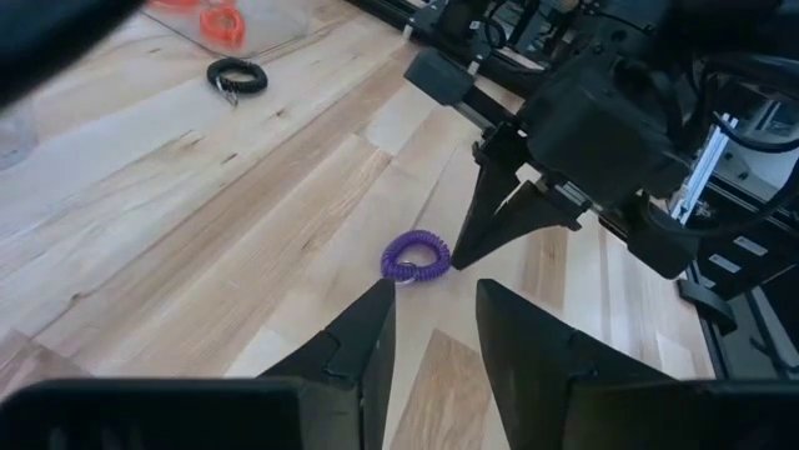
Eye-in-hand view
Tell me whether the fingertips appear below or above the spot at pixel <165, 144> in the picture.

In the picture, the fingertips are below the spot at pixel <165, 144>.

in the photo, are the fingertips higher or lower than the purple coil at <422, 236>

The fingertips are lower in the photo.

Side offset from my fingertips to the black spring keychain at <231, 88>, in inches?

Maybe 6.2 inches left.

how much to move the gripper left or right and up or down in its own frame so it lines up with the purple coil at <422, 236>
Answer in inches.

Go 0.2 inches right and 2.2 inches down.

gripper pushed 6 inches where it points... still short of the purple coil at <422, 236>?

Yes.

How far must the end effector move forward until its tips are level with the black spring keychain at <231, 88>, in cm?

27.0 centimetres.

